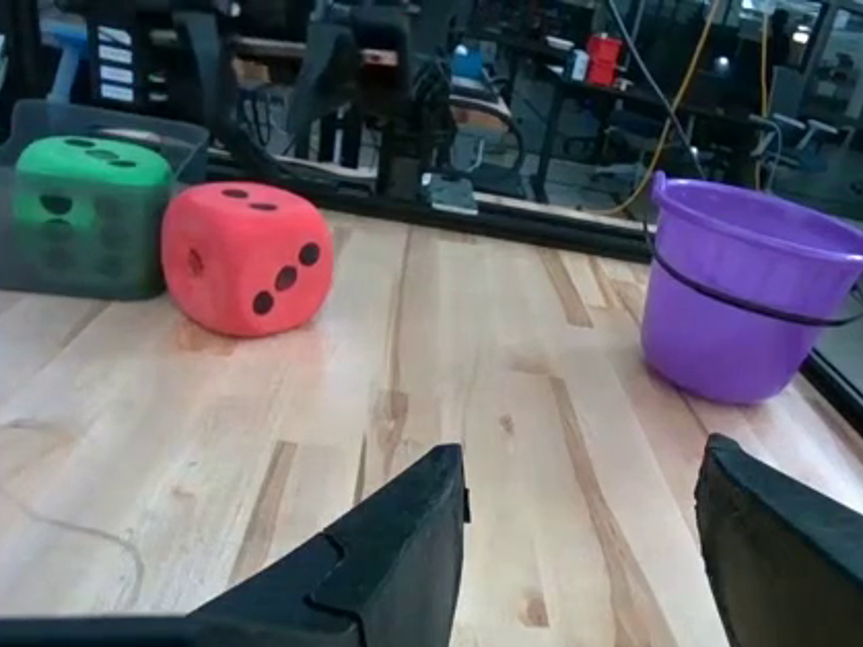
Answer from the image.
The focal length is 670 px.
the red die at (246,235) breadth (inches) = 4
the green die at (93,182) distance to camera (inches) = 16
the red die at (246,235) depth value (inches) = 16
